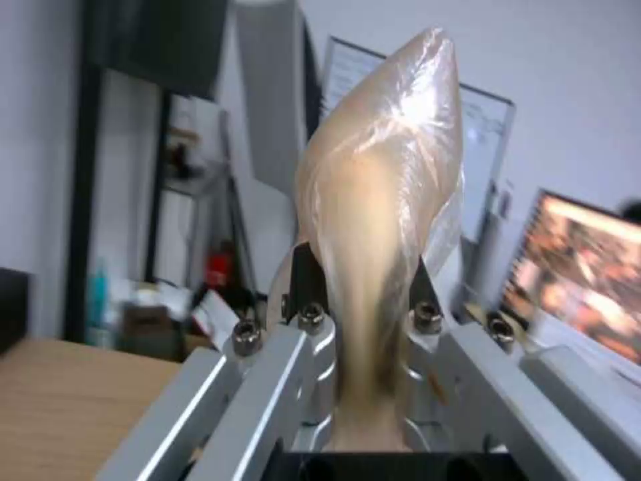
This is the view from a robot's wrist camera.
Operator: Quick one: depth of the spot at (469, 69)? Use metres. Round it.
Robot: ~2.8m.
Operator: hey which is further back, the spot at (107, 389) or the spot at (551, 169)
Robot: The spot at (551, 169).
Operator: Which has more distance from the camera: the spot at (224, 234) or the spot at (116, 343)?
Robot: The spot at (224, 234).
